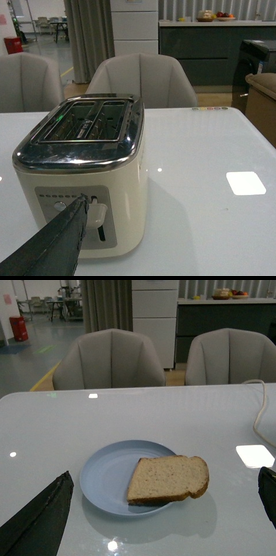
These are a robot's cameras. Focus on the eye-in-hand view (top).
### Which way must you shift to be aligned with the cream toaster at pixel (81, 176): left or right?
Left.

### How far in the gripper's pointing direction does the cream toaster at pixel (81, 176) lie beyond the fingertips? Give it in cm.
12.6 centimetres.

